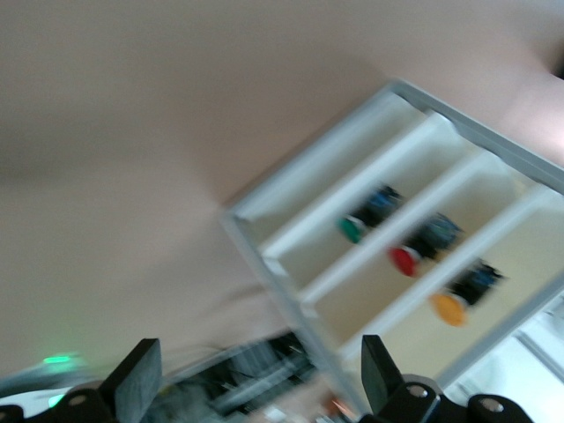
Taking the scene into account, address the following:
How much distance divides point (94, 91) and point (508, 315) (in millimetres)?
411

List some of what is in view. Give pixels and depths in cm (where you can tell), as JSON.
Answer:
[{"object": "orange-capped button", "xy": [450, 305], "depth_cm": 35.9}, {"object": "end drawer", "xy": [520, 256]}]

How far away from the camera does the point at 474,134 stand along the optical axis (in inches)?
13.87

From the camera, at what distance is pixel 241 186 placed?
1.385 feet

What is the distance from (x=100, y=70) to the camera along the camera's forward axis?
0.849ft

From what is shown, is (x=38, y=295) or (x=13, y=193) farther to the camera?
(x=38, y=295)

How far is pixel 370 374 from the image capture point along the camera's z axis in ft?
0.43

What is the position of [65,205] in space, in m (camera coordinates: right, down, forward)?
(-0.205, -0.009, 0.317)

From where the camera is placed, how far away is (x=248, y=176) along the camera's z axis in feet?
1.37

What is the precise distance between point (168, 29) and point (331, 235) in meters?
0.28

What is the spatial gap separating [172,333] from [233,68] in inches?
17.30

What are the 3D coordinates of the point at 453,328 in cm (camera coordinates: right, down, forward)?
(17.8, 11.9, 35.7)

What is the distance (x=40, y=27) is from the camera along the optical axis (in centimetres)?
22.5

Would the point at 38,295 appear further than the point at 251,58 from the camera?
Yes

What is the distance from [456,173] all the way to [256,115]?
8.53 inches

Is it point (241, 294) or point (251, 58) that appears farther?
point (241, 294)

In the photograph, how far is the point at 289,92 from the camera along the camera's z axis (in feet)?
1.20

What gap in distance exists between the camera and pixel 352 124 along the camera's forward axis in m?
0.42
